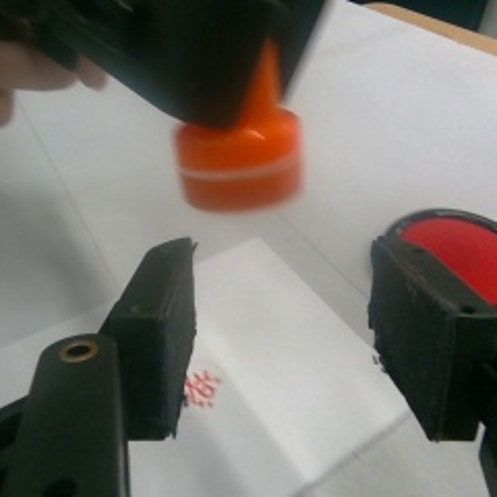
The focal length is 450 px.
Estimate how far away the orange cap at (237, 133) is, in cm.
8.9
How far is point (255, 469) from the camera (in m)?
0.145
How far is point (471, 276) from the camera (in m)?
0.190
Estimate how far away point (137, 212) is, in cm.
24.2
